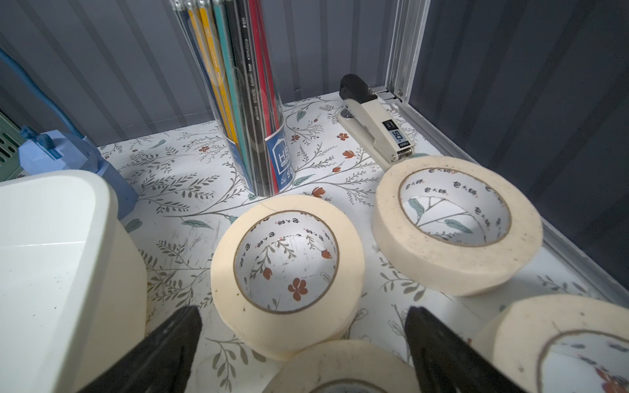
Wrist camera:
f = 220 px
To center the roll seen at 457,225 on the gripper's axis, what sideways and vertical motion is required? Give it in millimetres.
It's 144mm to the right and 32mm down.
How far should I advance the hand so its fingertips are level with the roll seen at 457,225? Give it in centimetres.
11.4cm ahead.
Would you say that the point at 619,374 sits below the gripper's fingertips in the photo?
Yes.
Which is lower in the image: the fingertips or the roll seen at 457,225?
The fingertips are lower in the image.
